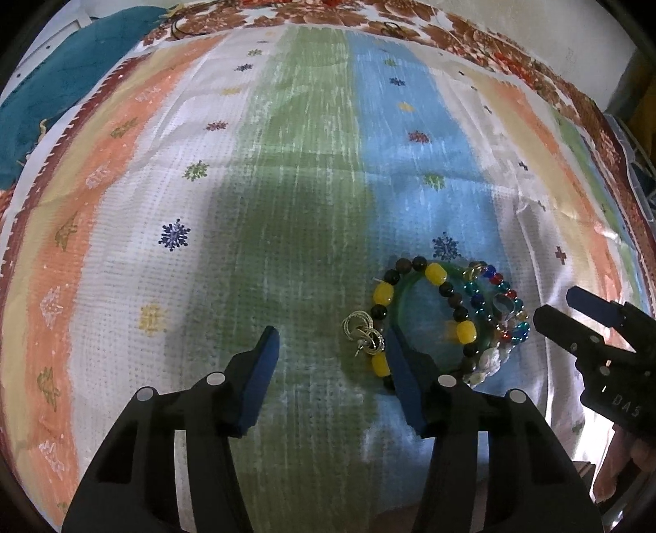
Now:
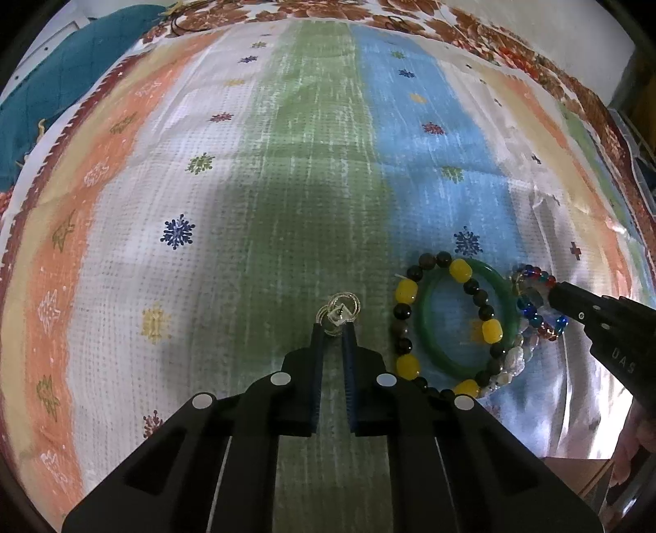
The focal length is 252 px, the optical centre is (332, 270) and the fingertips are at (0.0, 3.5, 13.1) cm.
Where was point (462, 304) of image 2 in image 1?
[437, 305]
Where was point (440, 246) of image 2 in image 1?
[419, 250]
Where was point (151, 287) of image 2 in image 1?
[149, 285]
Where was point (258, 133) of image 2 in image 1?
[250, 143]
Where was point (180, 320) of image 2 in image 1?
[175, 314]
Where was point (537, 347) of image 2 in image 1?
[515, 349]
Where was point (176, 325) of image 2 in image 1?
[171, 319]
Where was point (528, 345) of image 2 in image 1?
[504, 347]
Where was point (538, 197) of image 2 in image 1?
[523, 203]
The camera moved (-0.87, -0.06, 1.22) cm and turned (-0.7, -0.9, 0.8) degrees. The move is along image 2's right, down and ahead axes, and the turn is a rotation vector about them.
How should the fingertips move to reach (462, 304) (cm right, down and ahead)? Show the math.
In image 1: (437, 305)
Lens distortion: too large to triangulate
Depth ≈ 13.9 cm
Right of the camera ≈ 8.0 cm
Down from the camera ≈ 2.1 cm
From the fingertips = (right, down, depth) - fingertips = (8.0, 2.1, 13.9) - (0.0, 3.5, 13.1) = (8.0, -1.4, 0.8) cm
Between the fingers? no
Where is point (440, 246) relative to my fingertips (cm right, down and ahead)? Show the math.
In image 1: (419, 250)
Lens distortion: too large to triangulate
Depth ≈ 15.0 cm
Right of the camera ≈ 6.9 cm
Down from the camera ≈ -1.6 cm
From the fingertips = (right, down, depth) - fingertips = (6.9, -1.6, 15.0) - (0.0, 3.5, 13.1) = (6.9, -5.1, 1.9) cm
Between the fingers? no
